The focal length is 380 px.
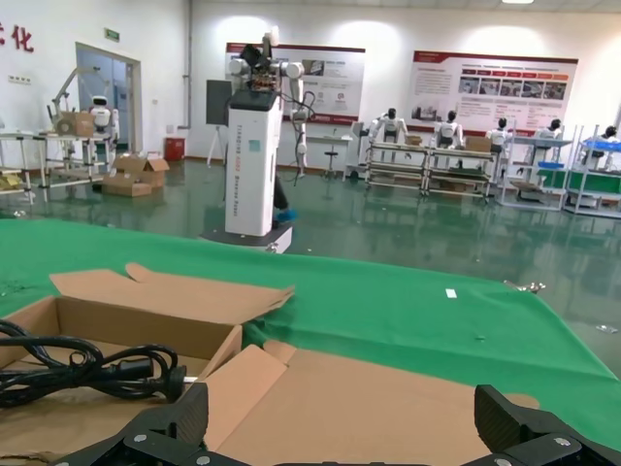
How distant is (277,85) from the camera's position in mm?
2576

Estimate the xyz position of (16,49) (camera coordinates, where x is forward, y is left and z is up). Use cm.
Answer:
(445.2, 349.8, 219.3)

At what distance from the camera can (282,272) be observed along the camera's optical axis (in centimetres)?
74.0

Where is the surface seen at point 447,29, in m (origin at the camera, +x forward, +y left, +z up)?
(5.778, -2.074, 3.156)

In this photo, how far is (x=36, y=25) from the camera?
458.4cm

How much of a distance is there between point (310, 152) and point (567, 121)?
4004 mm

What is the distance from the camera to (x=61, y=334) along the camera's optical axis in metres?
0.489

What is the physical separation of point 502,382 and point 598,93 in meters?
6.871

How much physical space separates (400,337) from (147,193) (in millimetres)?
4952

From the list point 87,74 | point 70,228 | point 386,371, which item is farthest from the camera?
point 87,74

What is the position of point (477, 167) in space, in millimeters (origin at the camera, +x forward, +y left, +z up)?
(5711, -2493, 1024)

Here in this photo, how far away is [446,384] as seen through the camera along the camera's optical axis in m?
0.433

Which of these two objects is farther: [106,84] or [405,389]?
[106,84]

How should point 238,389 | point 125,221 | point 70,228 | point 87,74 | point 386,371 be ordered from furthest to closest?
point 87,74 → point 125,221 → point 70,228 → point 386,371 → point 238,389

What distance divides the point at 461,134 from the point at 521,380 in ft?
19.333

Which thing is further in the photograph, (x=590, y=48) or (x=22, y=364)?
(x=590, y=48)

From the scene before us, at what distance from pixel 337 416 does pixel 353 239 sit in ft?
10.805

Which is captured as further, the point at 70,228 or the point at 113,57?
the point at 113,57

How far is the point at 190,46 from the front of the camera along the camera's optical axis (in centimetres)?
659.6

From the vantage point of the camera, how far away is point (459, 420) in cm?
37.5

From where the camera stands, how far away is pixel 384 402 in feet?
1.298

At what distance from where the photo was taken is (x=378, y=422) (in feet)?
1.193

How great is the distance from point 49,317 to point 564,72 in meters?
7.017
